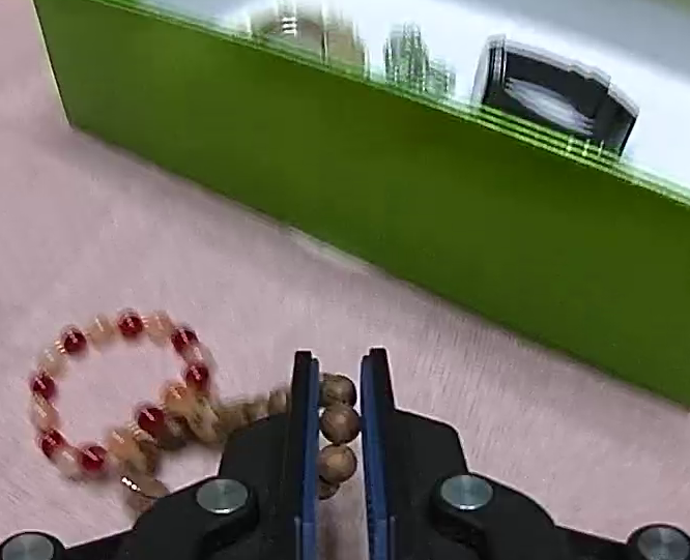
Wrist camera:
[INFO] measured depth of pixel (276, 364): 18.9 cm
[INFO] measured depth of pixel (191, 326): 19.7 cm
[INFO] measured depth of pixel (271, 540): 7.3 cm
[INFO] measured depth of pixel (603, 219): 14.6 cm
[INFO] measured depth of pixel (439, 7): 33.3 cm
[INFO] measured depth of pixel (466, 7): 33.5 cm
